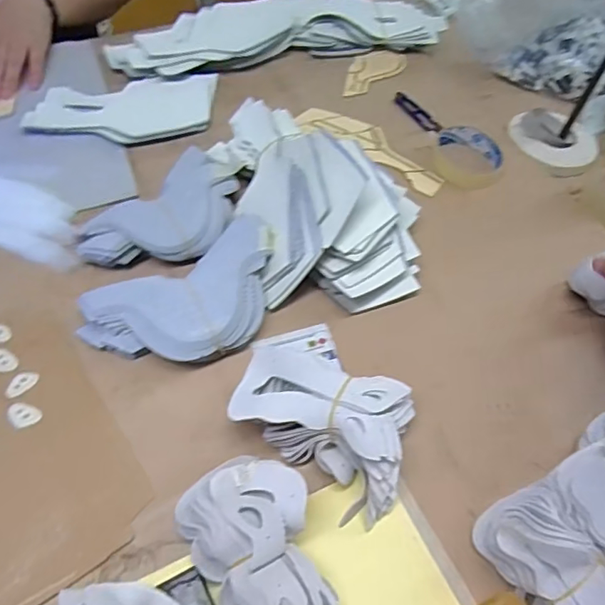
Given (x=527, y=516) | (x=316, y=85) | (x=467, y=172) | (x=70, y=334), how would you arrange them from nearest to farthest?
(x=527, y=516) < (x=70, y=334) < (x=467, y=172) < (x=316, y=85)

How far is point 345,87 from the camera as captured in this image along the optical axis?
712 millimetres

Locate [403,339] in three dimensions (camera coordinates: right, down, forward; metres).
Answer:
(0.095, 0.035, 0.497)

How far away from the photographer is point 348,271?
484mm

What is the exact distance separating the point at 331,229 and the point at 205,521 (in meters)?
0.26

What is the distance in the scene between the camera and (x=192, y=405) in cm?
44.3

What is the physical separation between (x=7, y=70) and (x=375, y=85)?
456mm

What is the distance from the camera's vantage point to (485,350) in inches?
19.60

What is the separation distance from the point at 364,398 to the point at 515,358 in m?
0.18

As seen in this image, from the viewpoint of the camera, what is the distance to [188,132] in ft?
2.08

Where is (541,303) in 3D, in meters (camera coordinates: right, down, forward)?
(0.241, 0.001, 0.535)

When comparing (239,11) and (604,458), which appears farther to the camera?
(239,11)

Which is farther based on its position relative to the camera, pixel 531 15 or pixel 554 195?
pixel 531 15

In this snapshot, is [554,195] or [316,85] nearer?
[554,195]

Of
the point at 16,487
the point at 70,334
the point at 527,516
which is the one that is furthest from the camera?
the point at 70,334

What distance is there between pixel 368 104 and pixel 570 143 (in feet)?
0.89

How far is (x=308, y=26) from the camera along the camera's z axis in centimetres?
73.3

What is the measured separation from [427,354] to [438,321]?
0.04 meters

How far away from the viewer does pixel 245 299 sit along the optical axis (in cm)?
46.4

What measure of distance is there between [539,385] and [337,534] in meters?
0.23

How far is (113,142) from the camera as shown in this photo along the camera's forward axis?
23.95 inches

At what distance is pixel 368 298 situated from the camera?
0.50 metres

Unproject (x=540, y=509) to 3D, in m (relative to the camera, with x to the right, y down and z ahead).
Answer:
(0.162, 0.142, 0.360)
